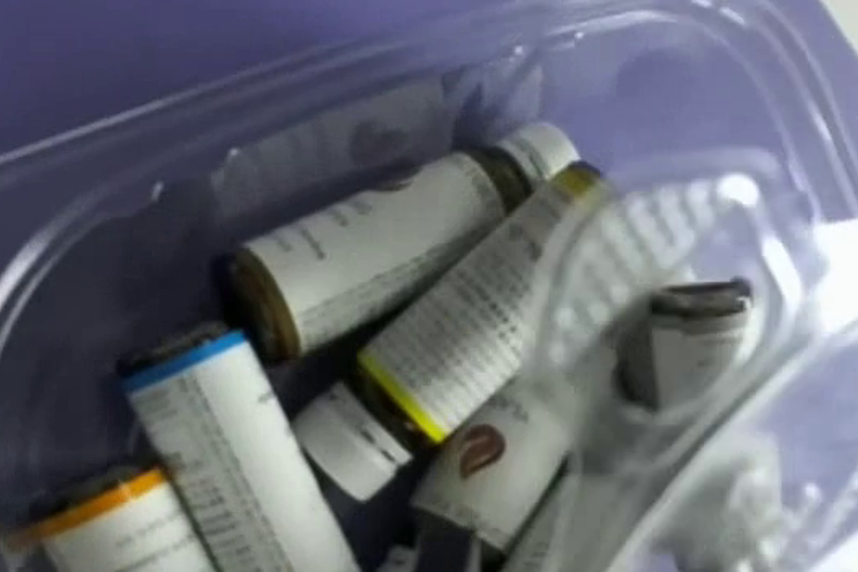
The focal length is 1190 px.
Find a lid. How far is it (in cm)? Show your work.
Pixel: (354, 451)
Edge pixels: (309, 403), (385, 483)
Size in the image = √((385 - 309)² + (483 - 403)²) = 110 px
Actual size ≈ 2.1 cm
Distance = focal length · actual size / size in the image = 1190 · 2.1 / 110 = 22.7 cm
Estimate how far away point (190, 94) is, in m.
0.238
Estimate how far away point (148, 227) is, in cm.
23.3
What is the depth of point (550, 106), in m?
0.275
